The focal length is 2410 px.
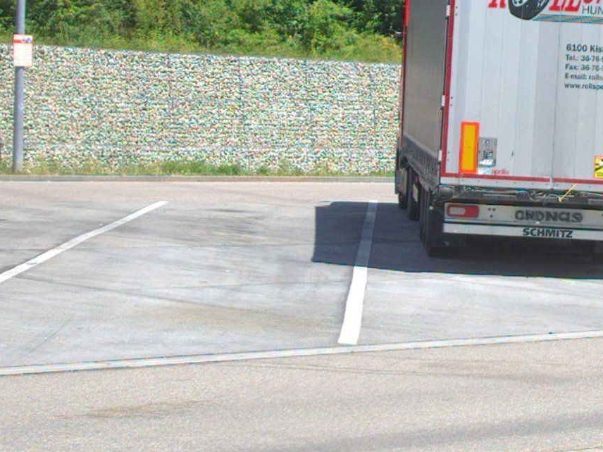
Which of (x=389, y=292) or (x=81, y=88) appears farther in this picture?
(x=81, y=88)

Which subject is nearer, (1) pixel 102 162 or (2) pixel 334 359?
(2) pixel 334 359

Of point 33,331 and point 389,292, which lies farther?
point 389,292

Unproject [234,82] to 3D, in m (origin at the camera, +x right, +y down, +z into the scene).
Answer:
(-1.45, -3.10, 52.70)

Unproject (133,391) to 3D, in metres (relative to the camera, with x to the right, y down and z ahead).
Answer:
(-1.05, 1.02, 15.13)

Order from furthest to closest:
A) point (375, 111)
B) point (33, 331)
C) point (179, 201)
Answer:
point (375, 111) → point (179, 201) → point (33, 331)

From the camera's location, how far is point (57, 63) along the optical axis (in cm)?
4947

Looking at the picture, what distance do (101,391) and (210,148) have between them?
1455 inches

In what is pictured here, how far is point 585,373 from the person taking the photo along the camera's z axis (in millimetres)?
16585

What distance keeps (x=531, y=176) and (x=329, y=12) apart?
31992 millimetres

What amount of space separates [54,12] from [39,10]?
12.9 inches

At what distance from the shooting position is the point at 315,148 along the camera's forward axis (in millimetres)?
54021

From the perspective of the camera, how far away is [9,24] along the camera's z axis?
2014 inches

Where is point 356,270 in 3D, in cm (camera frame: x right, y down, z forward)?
(60, 49, 2636)

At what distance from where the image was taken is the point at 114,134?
5041 cm

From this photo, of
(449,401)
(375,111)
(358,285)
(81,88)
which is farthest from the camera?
(375,111)

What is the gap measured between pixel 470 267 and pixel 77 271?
4.73 meters

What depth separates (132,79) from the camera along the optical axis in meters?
50.9

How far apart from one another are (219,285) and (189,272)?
5.12 ft

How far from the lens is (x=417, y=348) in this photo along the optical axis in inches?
745

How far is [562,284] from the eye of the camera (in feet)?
86.3

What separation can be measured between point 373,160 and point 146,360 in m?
37.9

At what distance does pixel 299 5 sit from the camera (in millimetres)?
57592
